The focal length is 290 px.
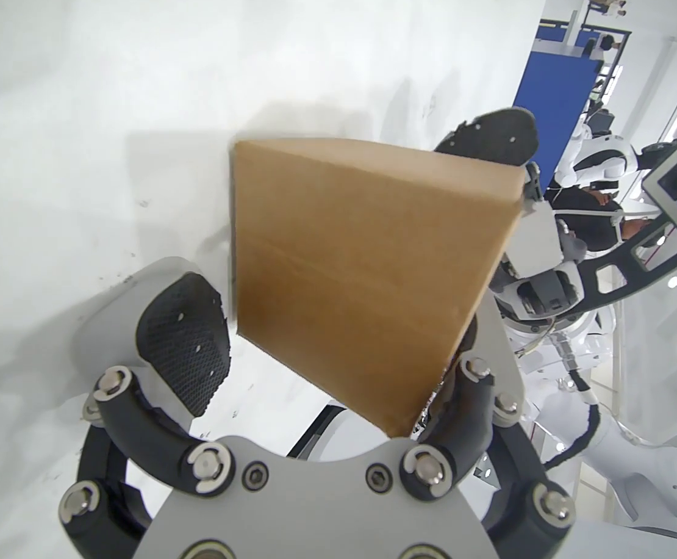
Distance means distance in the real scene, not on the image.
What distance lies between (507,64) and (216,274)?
1.446ft

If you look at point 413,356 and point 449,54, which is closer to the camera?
point 413,356

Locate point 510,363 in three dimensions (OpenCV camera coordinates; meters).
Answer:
(0.053, 0.026, 0.092)

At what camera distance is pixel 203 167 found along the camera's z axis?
0.278 ft

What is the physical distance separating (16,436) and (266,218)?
0.094 metres

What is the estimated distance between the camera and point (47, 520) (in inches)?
3.33

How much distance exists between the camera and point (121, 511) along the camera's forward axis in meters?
0.061

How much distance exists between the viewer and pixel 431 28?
0.166 meters

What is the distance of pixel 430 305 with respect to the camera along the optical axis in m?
0.076

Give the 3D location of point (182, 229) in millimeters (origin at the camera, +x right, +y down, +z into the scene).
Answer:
(-49, -16, 88)

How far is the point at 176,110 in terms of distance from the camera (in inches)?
2.78

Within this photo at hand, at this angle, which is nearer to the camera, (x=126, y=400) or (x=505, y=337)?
(x=126, y=400)

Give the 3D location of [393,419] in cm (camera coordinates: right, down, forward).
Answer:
(1.8, 4.5, 9.5)

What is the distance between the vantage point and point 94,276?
0.071 m

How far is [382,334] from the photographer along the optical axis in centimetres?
8.5

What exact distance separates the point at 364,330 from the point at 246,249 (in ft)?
0.160

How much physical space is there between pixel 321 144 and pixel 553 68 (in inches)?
42.63

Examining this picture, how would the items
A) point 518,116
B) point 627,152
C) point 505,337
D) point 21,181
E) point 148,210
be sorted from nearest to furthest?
1. point 21,181
2. point 148,210
3. point 505,337
4. point 518,116
5. point 627,152

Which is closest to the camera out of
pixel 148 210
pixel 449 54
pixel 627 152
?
pixel 148 210

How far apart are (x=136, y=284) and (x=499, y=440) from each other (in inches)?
4.38

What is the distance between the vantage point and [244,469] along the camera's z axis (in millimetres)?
60

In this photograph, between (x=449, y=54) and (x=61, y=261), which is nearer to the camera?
(x=61, y=261)

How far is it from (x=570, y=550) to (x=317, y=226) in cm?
53.8
